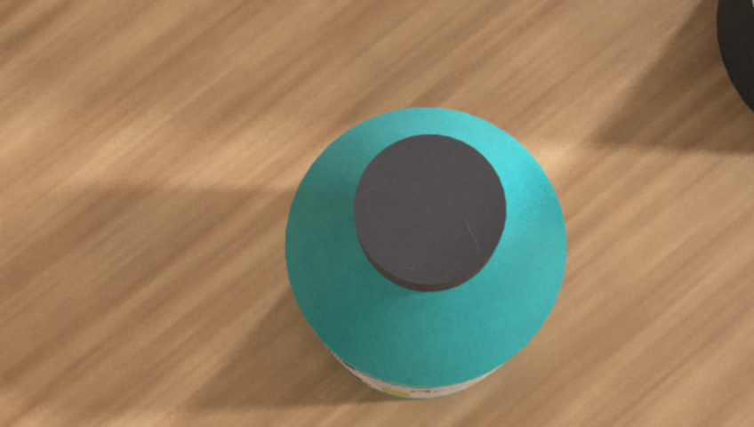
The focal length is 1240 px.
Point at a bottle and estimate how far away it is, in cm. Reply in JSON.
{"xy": [425, 250], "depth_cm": 24.2}
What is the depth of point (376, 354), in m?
0.28
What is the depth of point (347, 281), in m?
0.27
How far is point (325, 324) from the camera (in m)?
0.28
